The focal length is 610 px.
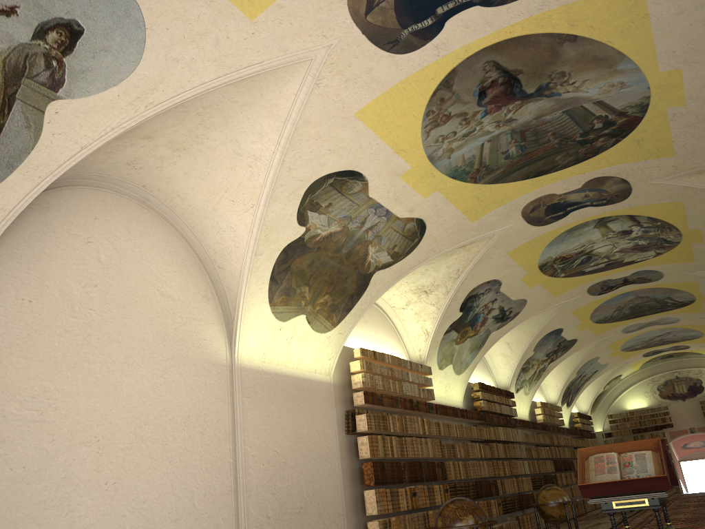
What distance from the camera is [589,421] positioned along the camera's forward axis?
35.4 metres

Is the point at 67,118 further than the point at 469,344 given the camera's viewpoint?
No

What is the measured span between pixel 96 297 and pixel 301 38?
180 inches

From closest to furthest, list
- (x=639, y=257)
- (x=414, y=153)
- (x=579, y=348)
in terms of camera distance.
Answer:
(x=414, y=153), (x=639, y=257), (x=579, y=348)

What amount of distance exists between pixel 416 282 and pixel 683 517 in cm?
1136

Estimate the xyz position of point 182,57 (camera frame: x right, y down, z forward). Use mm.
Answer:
(-2084, -2691, 7497)

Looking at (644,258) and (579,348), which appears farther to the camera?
(579,348)

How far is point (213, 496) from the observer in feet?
31.4

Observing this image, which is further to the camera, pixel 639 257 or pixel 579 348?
pixel 579 348

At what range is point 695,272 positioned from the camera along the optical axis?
1951 cm

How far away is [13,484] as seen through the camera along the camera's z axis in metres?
6.98

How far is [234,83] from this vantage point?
26.9 feet

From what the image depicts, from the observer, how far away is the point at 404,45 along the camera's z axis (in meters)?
8.55

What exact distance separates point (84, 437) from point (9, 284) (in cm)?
216

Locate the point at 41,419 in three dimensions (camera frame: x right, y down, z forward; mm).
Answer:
(-3810, 1753, 7483)

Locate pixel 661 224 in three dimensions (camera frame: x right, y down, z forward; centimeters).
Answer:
(793, -133, 1568)

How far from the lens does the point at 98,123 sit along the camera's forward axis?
7.49 meters

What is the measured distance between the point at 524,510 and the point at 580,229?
11.9 metres

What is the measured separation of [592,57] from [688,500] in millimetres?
24731

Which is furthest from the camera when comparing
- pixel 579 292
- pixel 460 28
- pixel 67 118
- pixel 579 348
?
pixel 579 348

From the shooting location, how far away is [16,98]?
6737 mm

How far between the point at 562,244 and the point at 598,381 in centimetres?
2226

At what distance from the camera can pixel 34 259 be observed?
7995 millimetres
